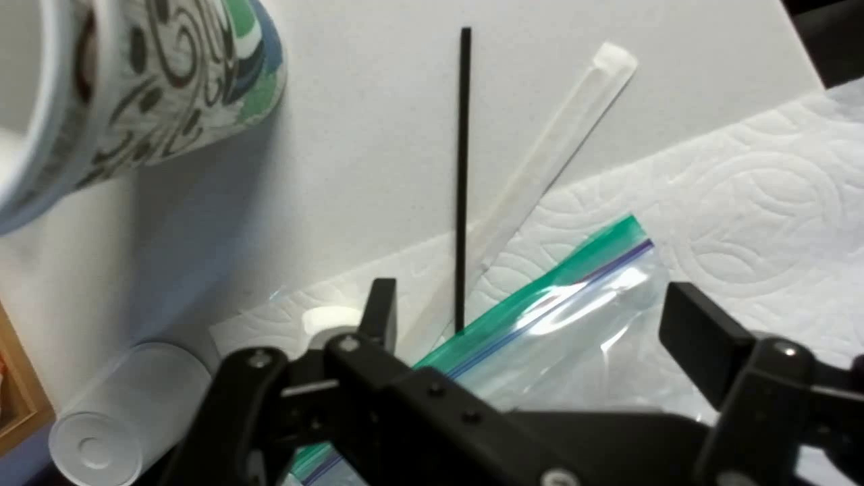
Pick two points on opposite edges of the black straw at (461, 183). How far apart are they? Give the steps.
True size ≈ 12.1 cm
Opposite edges: (458, 331), (465, 27)
Size in pixels = sqrt((465 - 458)^2 + (331 - 27)^2) = 304 px
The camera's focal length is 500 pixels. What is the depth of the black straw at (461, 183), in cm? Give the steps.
Distance = focal length * true size / size in pixels = 500 * 12.1 / 304 = 19.9 cm
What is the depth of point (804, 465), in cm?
21.6
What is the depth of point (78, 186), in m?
0.097
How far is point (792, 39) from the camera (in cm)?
17.4
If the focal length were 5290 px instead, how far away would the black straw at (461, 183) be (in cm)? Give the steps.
Distance = focal length * true size / size in pixels = 5290 * 12.1 / 304 = 210.6 cm
